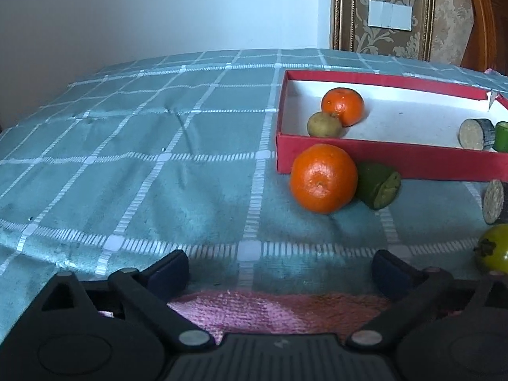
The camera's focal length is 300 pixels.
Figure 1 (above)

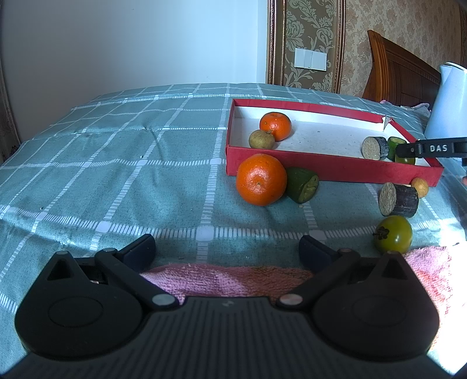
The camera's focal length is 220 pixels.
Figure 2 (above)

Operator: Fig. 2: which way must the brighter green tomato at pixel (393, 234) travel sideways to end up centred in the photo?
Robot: left
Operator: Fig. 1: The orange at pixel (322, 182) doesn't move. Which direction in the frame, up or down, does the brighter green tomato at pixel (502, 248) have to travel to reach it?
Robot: up
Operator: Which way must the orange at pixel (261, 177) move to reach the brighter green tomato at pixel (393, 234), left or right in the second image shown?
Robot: right
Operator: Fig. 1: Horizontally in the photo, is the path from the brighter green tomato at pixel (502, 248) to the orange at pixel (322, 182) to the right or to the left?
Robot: left
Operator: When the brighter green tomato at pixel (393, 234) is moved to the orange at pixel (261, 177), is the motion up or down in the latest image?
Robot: up
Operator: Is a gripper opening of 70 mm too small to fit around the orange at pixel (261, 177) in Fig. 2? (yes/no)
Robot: No
